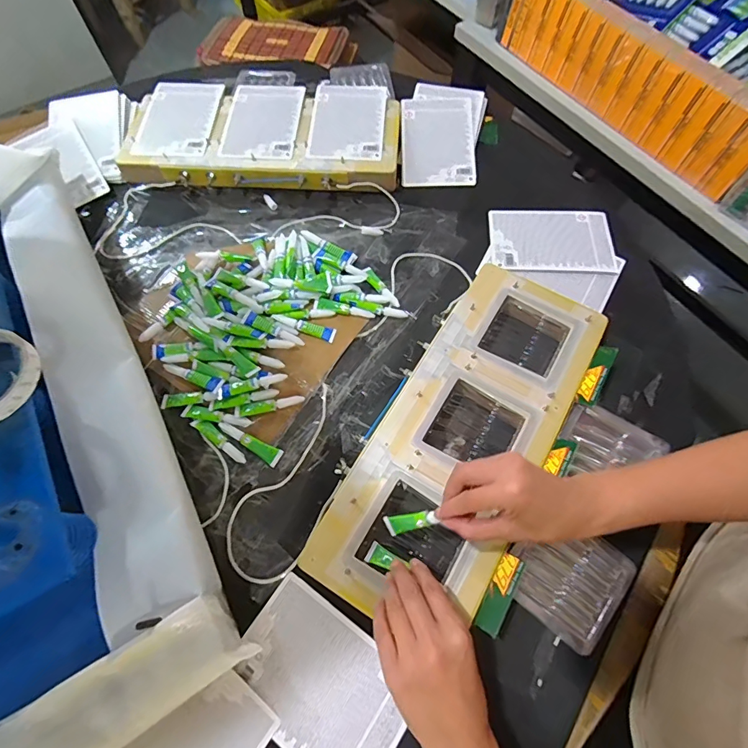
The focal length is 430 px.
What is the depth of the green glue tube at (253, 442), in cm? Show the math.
Opposite edges: (217, 425), (281, 457)
True span ≈ 8.3 cm
Span in pixels = √((281 − 217)² + (457 − 425)²) = 72 px
Depth = focal length × true span ÷ span in pixels = 430 × 8.3 ÷ 72 = 49.6 cm
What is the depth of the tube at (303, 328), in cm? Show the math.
Opposite edges: (272, 315), (334, 337)
True span ≈ 8.5 cm
Span in pixels = √((334 − 272)² + (337 − 315)²) = 66 px
Depth = focal length × true span ÷ span in pixels = 430 × 8.5 ÷ 66 = 55.4 cm
